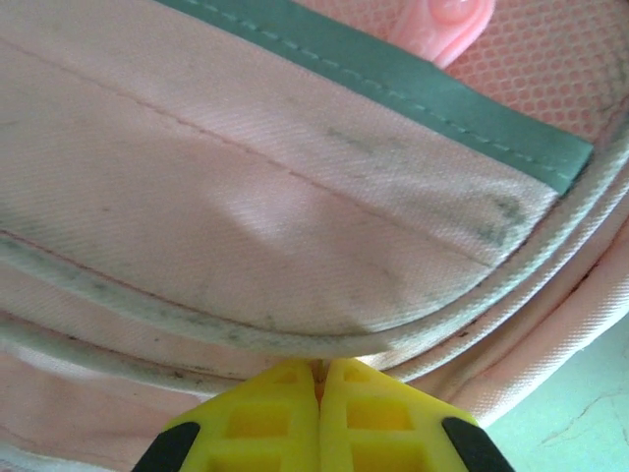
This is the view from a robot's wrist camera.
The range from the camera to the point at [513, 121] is 8 cm.
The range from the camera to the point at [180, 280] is 9 cm.
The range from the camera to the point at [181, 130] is 8 cm.
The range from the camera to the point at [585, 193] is 9 cm.
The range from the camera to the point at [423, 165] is 8 cm.
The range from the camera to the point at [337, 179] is 8 cm.
